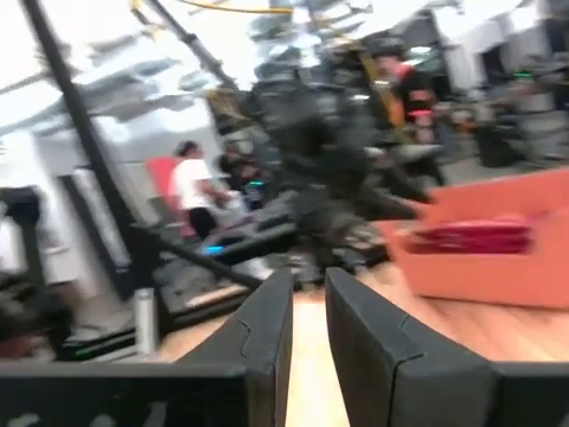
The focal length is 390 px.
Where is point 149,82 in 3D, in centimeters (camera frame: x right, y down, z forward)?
(-171.4, -166.7, 484.8)

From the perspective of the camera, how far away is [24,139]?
14.451ft

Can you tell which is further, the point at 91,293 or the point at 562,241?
the point at 91,293

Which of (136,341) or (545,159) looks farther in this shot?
(545,159)

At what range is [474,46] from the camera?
15.856ft

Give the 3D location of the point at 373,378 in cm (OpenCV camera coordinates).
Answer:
(1.6, 3.0, 7.0)

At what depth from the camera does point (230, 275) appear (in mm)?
775

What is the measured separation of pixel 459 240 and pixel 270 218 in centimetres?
72.4

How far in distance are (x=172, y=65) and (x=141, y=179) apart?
1.52 meters

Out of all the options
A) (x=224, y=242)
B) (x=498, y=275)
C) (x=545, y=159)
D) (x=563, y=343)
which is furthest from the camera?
(x=545, y=159)

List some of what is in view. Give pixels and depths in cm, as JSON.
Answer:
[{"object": "loose bags", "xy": [473, 237], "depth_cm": 52.8}]

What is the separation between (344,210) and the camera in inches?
19.91

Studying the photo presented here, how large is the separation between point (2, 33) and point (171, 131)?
1989 mm

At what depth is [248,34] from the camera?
4432 millimetres

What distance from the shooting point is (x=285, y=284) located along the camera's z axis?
0.09 metres

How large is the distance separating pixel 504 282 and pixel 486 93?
16.879ft

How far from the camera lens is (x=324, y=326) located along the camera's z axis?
588mm

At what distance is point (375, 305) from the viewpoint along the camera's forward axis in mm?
80
